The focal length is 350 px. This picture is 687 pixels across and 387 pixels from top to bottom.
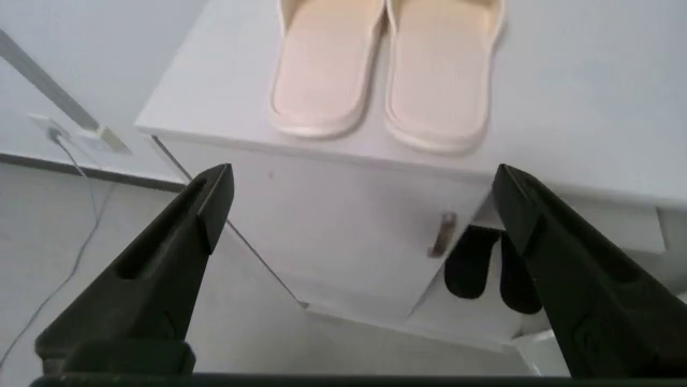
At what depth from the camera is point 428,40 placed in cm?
28.6

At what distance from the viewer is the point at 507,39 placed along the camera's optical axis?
0.319 metres

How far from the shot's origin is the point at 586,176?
0.248m

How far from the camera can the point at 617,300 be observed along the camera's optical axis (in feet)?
0.237

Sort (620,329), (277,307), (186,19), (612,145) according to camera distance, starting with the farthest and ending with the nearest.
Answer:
(277,307) > (186,19) > (612,145) > (620,329)

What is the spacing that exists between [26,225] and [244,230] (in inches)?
47.67

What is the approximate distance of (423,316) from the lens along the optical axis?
85.8 cm

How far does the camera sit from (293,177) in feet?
0.996

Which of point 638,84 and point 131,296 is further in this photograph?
point 638,84

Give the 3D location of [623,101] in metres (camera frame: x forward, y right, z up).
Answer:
(0.283, 0.230, 0.075)

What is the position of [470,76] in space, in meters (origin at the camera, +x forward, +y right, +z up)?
(0.265, 0.098, 0.089)

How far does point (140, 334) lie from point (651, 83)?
393 mm

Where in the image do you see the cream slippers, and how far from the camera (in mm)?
[438,81], 264 mm

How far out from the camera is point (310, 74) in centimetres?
27.8

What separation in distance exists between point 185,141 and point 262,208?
0.374 ft

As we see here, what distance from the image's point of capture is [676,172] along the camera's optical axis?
249mm

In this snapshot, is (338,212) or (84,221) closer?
(338,212)

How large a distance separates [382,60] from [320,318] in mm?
872
